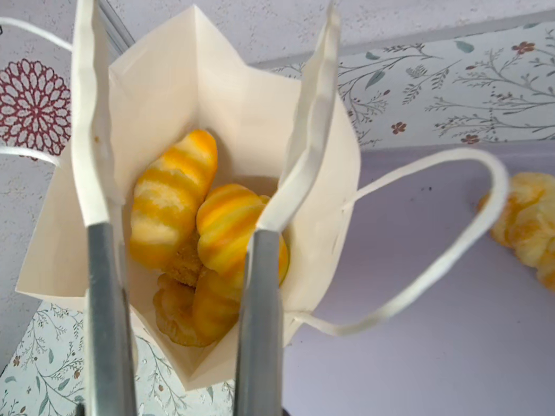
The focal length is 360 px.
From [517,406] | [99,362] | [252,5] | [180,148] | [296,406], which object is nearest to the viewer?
[99,362]

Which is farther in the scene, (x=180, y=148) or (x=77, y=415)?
(x=180, y=148)

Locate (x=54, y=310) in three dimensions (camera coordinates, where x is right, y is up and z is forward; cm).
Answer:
(-37.7, -16.3, 52.9)

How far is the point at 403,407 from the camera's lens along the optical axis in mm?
330

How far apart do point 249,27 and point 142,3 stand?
0.219 m

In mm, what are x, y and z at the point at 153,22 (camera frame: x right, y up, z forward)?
(-250, 348, 690)

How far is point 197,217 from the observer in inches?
10.69

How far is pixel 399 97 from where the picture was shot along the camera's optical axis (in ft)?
1.696

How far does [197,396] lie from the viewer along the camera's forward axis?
1.265 ft

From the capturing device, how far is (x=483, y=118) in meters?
0.461

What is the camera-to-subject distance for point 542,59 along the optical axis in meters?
0.477

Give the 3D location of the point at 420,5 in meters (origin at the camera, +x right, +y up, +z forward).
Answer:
(0.184, 0.258, 0.566)

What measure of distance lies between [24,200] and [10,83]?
0.196 metres

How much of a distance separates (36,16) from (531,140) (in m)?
0.740

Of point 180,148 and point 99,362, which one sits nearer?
point 99,362

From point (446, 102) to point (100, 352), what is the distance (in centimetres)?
49.6

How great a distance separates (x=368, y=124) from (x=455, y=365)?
284mm

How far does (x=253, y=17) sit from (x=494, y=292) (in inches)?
20.27

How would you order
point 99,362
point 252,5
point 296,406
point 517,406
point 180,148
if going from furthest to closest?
point 252,5 > point 296,406 > point 517,406 > point 180,148 > point 99,362

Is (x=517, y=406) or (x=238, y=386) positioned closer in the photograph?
(x=238, y=386)

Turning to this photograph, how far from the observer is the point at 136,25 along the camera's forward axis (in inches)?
27.82

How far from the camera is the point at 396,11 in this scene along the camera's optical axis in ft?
1.902

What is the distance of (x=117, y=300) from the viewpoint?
0.259 feet
